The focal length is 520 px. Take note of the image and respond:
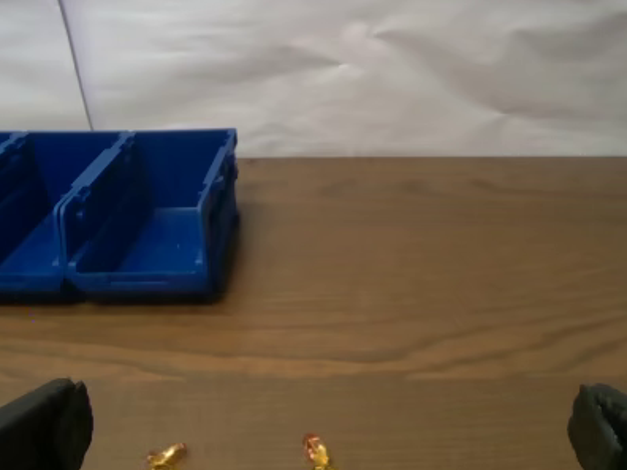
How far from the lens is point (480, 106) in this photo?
575 mm

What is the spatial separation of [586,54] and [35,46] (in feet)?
1.937

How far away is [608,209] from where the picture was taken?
0.493 metres

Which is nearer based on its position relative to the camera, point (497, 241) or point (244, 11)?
point (497, 241)

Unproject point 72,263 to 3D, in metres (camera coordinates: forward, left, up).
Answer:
(0.360, 0.164, -0.019)

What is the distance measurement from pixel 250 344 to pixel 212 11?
358 millimetres

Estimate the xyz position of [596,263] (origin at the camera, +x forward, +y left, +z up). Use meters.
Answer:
(0.416, -0.233, -0.024)

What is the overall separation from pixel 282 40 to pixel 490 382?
0.400 metres

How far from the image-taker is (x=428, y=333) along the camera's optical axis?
0.354m

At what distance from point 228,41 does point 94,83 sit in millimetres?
159

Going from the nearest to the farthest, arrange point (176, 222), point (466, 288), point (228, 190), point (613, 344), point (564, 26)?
1. point (613, 344)
2. point (466, 288)
3. point (228, 190)
4. point (176, 222)
5. point (564, 26)

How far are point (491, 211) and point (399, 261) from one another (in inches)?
5.15

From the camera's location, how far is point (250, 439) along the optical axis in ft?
0.943

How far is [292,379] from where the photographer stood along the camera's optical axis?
0.324 meters

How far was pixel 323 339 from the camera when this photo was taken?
353 millimetres

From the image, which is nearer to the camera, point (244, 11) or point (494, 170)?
point (244, 11)

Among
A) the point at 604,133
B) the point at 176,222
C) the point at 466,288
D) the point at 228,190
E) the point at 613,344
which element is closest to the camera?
the point at 613,344

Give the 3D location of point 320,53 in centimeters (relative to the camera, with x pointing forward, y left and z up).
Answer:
(55.0, -0.8, 19.4)

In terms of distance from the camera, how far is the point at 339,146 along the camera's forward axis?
60.8cm

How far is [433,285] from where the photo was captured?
1.309 feet

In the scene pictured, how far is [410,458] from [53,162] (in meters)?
0.409

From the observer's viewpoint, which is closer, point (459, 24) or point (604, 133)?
point (459, 24)

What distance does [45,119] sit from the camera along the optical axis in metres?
0.603
